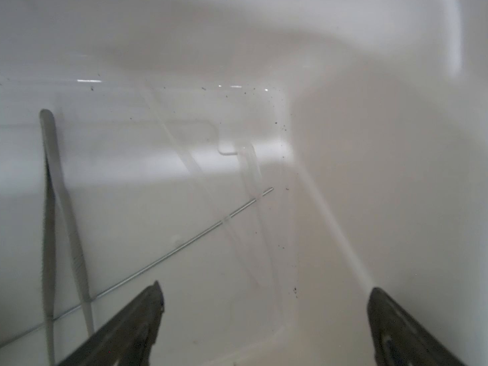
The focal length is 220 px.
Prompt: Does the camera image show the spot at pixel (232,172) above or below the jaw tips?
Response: above

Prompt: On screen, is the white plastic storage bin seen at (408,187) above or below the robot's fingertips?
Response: above

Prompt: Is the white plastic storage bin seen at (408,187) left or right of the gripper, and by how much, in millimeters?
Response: 56 mm to the right

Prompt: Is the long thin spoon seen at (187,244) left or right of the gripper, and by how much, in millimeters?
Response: 48 mm to the left

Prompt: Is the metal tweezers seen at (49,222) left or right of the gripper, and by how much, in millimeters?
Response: 110 mm to the left

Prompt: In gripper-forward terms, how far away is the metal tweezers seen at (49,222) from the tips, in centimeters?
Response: 3.2 cm

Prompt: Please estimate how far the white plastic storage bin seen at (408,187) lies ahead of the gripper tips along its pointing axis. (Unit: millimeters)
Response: 13 mm

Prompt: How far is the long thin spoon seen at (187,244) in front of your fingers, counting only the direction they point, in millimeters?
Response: 48 mm

